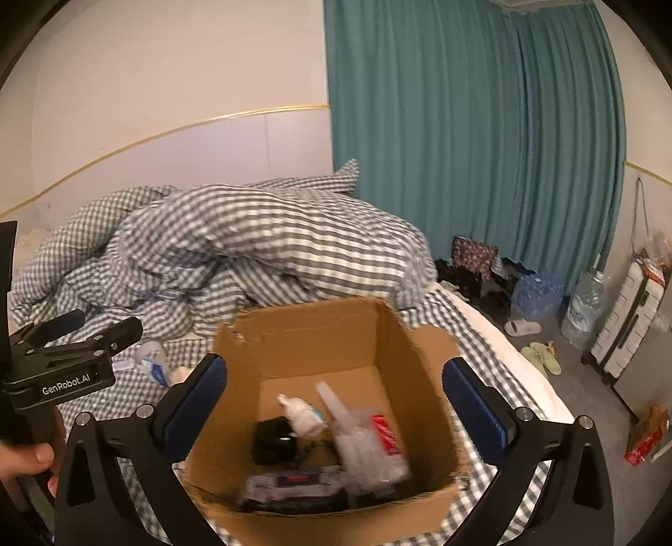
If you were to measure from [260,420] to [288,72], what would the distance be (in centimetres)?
157.8

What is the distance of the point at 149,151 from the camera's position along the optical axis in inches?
41.24

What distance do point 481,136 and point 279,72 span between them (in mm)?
1572

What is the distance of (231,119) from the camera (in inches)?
44.64

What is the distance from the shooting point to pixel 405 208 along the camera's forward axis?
5.709 ft

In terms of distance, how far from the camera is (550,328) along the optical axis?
52.39 inches

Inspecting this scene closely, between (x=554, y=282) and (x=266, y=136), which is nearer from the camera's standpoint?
(x=266, y=136)

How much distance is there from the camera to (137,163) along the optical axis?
1.05 meters

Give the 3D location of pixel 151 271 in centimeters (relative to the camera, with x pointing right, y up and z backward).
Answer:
(-43.7, 2.4, -50.2)

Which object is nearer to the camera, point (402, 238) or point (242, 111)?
point (402, 238)

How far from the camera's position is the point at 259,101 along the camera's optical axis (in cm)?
113.1

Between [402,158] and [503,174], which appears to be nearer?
[402,158]

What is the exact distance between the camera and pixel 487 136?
1569mm

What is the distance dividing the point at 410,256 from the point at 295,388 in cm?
32.9

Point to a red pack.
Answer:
[385, 434]

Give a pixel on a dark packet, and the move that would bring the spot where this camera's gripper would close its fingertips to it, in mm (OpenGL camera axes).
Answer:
[293,482], offset (-50, -200, -105)

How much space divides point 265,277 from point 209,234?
144mm

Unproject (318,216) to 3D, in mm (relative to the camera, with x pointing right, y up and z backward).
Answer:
(-31, 116, -449)

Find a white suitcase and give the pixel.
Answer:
[630, 328]

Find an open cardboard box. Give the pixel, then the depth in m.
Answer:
(315, 336), 0.438 m

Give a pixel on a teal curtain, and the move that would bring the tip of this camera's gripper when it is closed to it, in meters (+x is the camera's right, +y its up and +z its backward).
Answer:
[482, 147], offset (1.185, 1.121, -1.503)

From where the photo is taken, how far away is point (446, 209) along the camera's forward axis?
1.84m
